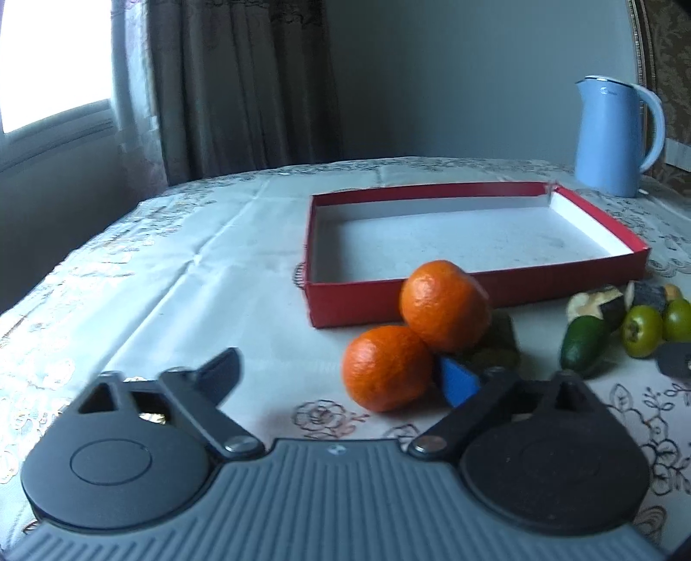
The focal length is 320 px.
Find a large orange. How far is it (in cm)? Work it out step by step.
Pixel: (387, 365)
Endpoints: (345, 388), (427, 347)
Span in the image = √((427 − 345)² + (388 − 347)²) = 92 px
Physical span ≈ 4.0 cm
Distance = focal length × physical span / span in the image = 320 × 4.0 / 92 = 13.9 cm
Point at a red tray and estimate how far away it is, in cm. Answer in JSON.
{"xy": [534, 242], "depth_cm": 28.5}
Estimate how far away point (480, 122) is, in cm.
103.9
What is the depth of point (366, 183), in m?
0.50
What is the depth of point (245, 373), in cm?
17.8
